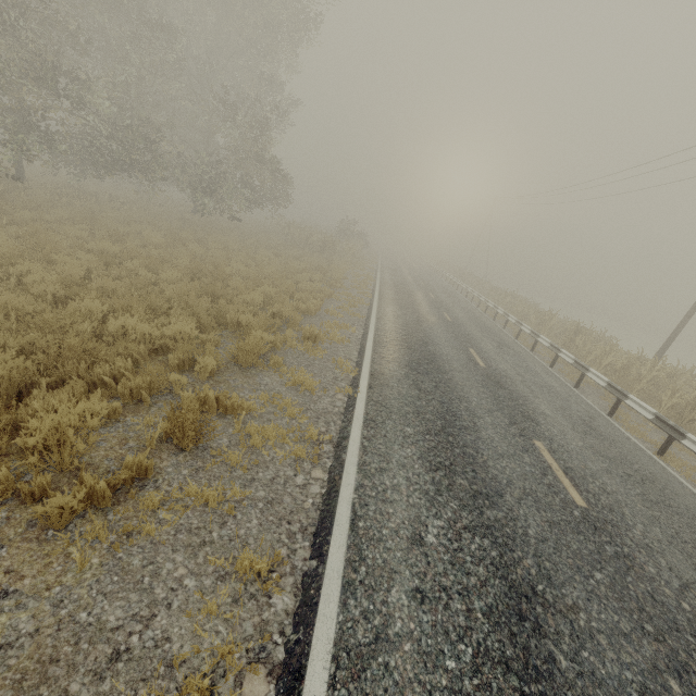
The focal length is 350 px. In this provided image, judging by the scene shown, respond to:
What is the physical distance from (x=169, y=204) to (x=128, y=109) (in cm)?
826

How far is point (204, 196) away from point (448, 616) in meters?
23.4

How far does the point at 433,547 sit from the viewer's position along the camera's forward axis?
388 cm

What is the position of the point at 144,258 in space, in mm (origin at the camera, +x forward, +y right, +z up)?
(11164, -6541, 2878)

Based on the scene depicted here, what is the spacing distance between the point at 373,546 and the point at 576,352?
16093 millimetres

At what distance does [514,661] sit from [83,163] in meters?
28.5

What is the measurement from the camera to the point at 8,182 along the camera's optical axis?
15273mm

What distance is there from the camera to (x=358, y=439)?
5496 millimetres

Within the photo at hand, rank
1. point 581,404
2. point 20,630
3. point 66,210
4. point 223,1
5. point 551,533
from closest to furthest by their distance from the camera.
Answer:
point 20,630 < point 551,533 < point 581,404 < point 66,210 < point 223,1

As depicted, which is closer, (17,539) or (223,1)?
(17,539)

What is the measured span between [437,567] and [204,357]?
15.4 ft

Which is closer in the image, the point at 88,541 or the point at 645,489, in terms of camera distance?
the point at 88,541

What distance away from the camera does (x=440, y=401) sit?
24.7 feet

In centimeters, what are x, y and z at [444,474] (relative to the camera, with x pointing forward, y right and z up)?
(516, 143, -188)

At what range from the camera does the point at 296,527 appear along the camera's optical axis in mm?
3830

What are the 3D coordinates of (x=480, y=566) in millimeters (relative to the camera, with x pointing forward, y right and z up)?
(3801, 1443, -2381)

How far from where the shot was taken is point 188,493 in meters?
3.83

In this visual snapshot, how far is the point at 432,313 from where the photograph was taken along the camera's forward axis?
1675cm

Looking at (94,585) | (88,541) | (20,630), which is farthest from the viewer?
(88,541)

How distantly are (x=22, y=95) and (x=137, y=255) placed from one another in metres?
8.30

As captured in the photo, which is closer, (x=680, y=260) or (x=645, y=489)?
(x=645, y=489)

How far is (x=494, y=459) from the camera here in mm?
5898
